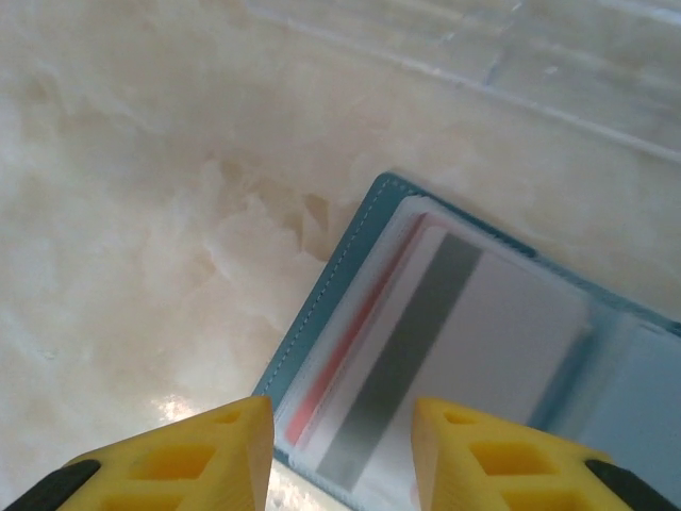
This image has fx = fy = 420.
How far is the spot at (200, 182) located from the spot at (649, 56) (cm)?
16.4 cm
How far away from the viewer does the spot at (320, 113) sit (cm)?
15.6 cm
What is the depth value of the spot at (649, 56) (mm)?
140 mm
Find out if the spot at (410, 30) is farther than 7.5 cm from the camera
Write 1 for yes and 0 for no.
1
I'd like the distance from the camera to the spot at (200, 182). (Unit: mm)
161 mm
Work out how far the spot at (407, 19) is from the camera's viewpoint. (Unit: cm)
15.4 cm
